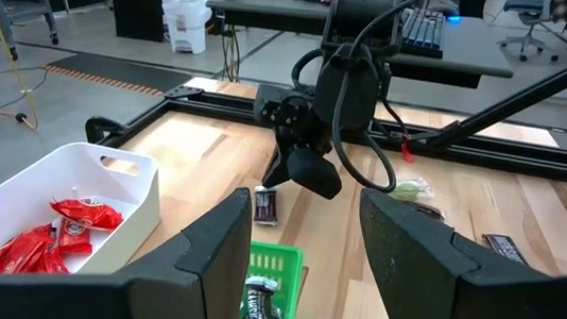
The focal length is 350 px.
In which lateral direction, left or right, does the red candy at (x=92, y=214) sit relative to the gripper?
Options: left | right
left
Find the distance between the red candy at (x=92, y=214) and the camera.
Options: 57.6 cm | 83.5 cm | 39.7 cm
39.7 cm
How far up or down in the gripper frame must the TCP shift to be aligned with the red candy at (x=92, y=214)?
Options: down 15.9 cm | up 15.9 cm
down 15.9 cm
